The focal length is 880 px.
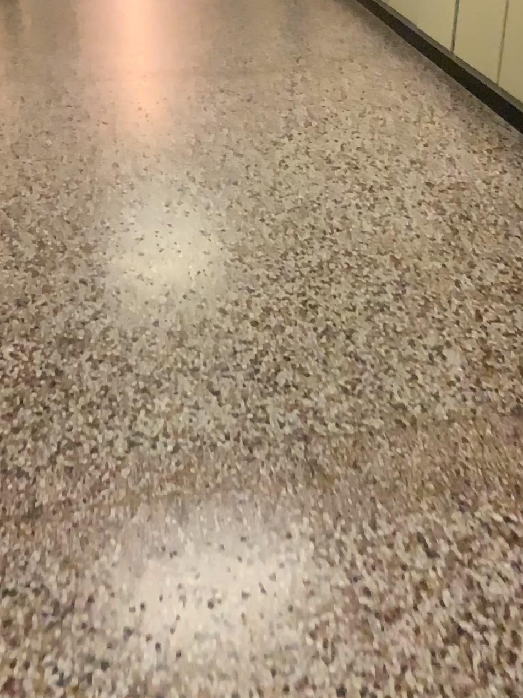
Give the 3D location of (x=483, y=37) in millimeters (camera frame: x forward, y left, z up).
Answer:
(3970, -1029, 1438)

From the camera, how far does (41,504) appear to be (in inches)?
75.1

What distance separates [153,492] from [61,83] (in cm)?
316

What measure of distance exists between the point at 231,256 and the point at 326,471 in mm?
1068

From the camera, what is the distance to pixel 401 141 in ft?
12.4

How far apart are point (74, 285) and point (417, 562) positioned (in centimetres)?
142

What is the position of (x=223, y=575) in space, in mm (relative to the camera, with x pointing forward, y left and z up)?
(1740, 74, -435)

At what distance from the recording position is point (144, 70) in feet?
15.3

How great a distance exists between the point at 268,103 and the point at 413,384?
2355 millimetres

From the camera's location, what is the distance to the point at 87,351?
2.39 meters

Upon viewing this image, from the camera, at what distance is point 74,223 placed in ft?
10.1

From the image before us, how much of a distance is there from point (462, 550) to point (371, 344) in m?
0.76

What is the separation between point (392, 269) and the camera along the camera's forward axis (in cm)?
278

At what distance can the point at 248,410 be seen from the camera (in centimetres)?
218

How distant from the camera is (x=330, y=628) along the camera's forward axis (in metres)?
1.64

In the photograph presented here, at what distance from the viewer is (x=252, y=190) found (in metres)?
3.32

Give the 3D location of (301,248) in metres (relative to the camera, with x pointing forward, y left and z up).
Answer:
(2.91, -0.13, 0.33)

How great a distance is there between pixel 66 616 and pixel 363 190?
83.2 inches
